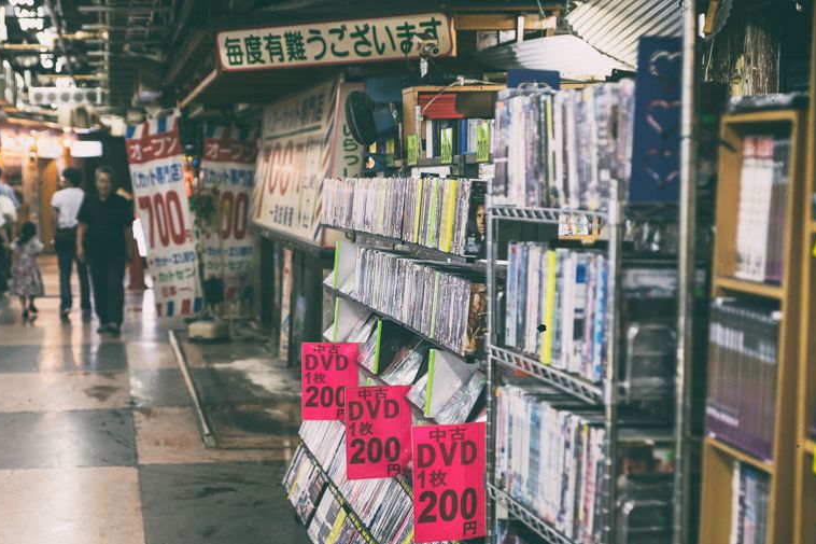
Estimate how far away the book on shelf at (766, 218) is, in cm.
257.4
